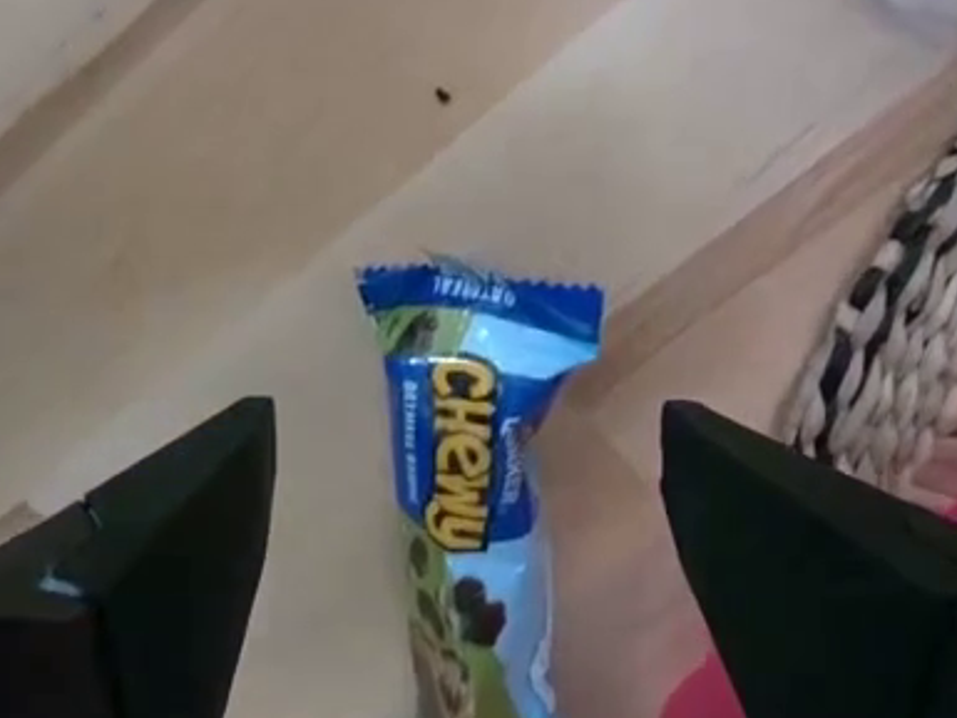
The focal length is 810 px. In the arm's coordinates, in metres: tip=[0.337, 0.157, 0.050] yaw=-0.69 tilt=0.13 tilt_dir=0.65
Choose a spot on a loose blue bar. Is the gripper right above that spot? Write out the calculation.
Loose blue bar: at (468, 508)
Where the gripper would land: (455, 388)
Gap right in the image: about 0.002 m
Gap up in the image: about -0.021 m
Image right, in the arm's axes = (cos(yaw), sin(yaw)) = (cos(-0.69), sin(-0.69)) = (0.771, -0.637)
Image up, in the arm's axes = (-sin(yaw), cos(yaw)) = (0.637, 0.771)
Move = gap right * image right + gap up * image up = 0.002 * (0.771, -0.637) + (-0.021) * (0.637, 0.771) = (-0.012, -0.017) m
Goal = tip + move = (0.337, 0.157) + (-0.012, -0.017) = (0.325, 0.140) m
Distance to move = sqrt((-0.012)^2 + (-0.017)^2) = 0.021 m
Lined up (within 0.02 m)? 0.021 >= 0.02, so no
